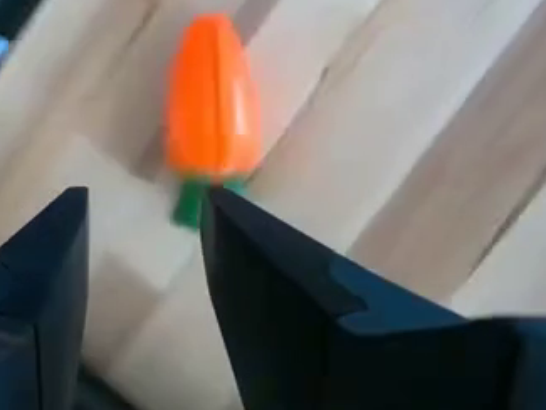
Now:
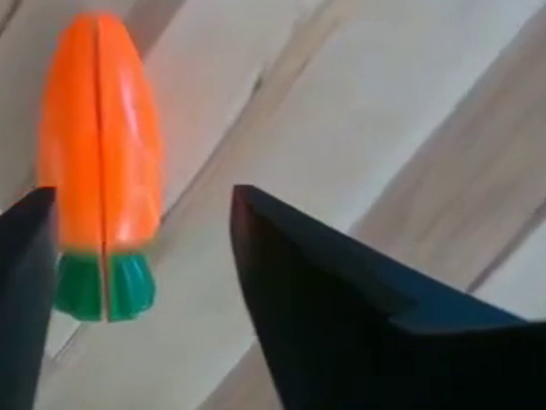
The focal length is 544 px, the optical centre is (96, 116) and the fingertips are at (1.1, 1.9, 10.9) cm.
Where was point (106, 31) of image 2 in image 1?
[222, 23]
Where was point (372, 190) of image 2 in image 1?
[415, 149]
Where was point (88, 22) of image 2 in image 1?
[207, 21]
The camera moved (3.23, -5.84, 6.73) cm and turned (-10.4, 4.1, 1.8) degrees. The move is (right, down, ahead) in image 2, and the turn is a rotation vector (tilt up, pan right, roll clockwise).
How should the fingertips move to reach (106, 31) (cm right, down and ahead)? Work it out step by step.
Same point in image 1: (222, 23)
Lens distortion: small
With the camera's turn undone = (222, 23) rotated by (10.4, -4.1, -1.8) degrees = (182, -85)
Shift in y = -85 - 31 = -116 px
Pixels from centre = -85 - 116 = -201 px
Depth = (focal length * move down - pixels from centre * move ahead) / shift = (544 * (-5.84) - (-201) * 6.73) / (-116) = (-3176.96 - (-1352.73)) / (-116) = -1824.23 / (-116) = 15.7 cm
Right of the camera = (x - centre x) * depth / focal length = (106 - 96) * 15.7 / 544 = 0.3 cm
Down from the camera = (y - centre y) * depth / focal length = (31 - 116) * 15.7 / 544 = -2.5 cm
Offset = (right, down, depth) - fingertips = (0.3, -2.5, 15.7) - (1.1, 1.9, 10.9) = (-0.8, -4.4, 4.8) cm
Is that point where the fingertips would close? no
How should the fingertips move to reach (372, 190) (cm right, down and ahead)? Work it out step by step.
Same point in image 1: (415, 149)
Lens distortion: small
With the camera's turn undone = (415, 149) rotated by (10.4, -4.1, -1.8) degrees = (366, 41)
Shift in y = 41 - 190 = -149 px
Pixels from centre = 41 - 116 = -75 px
Depth = (focal length * move down - pixels from centre * move ahead) / shift = (544 * (-5.84) - (-75) * 6.73) / (-149) = (-3176.96 - (-504.75)) / (-149) = -2672.21 / (-149) = 17.9 cm
Right of the camera = (x - centre x) * depth / focal length = (372 - 96) * 17.9 / 544 = 9.1 cm
Down from the camera = (y - centre y) * depth / focal length = (190 - 116) * 17.9 / 544 = 2.4 cm
Offset = (right, down, depth) - fingertips = (9.1, 2.4, 17.9) - (1.1, 1.9, 10.9) = (8.0, 0.5, 7.0) cm
Is that point where the fingertips would close? no
